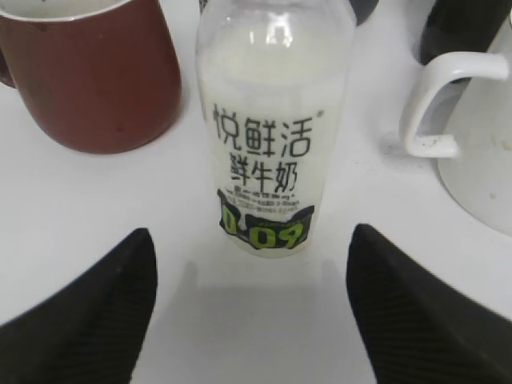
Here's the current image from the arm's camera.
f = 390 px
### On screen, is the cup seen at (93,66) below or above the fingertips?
above

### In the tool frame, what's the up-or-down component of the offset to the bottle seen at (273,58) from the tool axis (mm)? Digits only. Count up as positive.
+58

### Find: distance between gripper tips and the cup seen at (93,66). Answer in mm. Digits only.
127

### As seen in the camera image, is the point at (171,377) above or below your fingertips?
below

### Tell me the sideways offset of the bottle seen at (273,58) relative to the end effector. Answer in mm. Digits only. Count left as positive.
-6

